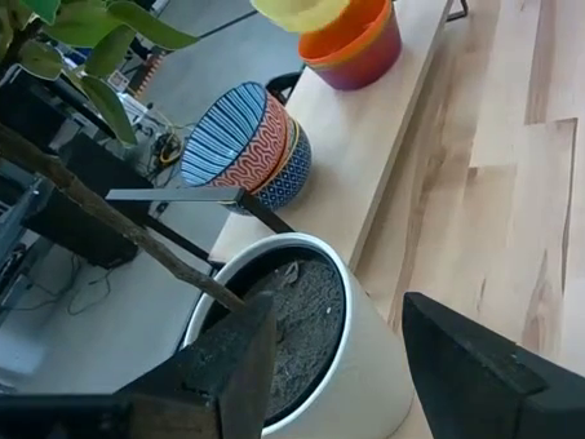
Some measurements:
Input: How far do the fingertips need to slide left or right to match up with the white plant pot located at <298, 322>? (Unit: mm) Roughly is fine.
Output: Left by 13 millimetres
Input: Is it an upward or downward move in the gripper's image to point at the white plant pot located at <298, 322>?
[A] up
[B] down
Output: B
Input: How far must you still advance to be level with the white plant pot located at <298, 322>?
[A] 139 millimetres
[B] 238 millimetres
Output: A
